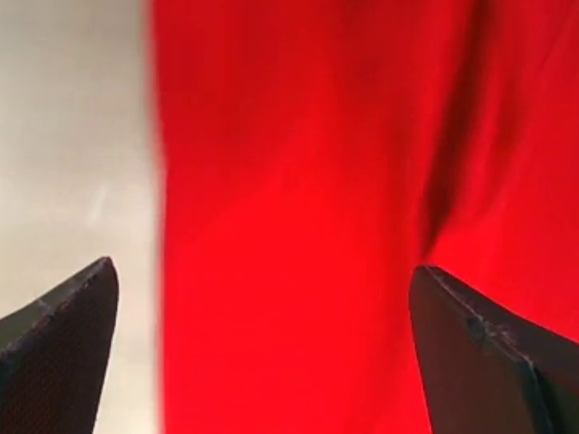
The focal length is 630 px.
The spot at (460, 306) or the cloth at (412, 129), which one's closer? the spot at (460, 306)
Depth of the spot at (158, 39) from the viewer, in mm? approximately 207 millimetres
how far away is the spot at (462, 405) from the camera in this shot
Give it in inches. approximately 4.4 inches
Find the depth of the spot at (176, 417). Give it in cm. approximately 26.9 centimetres
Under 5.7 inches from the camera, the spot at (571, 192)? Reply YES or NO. NO
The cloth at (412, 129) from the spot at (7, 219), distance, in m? approximately 0.149 metres
